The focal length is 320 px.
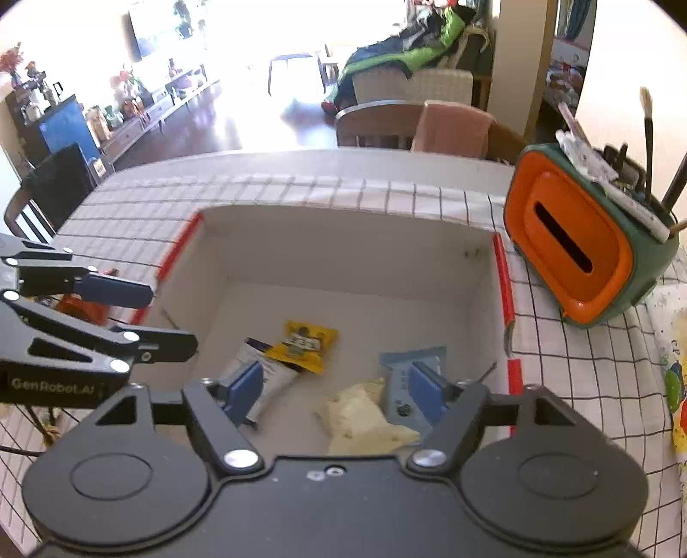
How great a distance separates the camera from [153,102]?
230.3 cm

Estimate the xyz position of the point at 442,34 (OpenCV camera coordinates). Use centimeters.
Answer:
(60.0, -148.1, 130.7)

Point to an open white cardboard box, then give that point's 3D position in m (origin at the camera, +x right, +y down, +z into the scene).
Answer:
(344,258), at (0.006, -0.033, 0.300)

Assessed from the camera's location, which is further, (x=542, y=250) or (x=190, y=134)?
(x=190, y=134)

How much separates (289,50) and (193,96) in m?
1.274

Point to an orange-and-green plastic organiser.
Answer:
(571, 249)

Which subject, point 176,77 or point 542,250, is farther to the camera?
point 176,77

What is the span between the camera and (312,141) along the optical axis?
2.166 m

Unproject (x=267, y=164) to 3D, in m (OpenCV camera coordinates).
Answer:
(-0.123, -0.224, 0.519)

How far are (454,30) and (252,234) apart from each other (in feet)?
6.029

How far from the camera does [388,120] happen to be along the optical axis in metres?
0.626

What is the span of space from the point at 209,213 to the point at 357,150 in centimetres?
33.8

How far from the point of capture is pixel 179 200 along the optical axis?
48.3 centimetres

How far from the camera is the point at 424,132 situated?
61.9cm

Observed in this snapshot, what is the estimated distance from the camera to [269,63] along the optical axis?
2.573m

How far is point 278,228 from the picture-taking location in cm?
28.8

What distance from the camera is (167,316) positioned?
0.246 meters

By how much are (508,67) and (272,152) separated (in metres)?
1.721
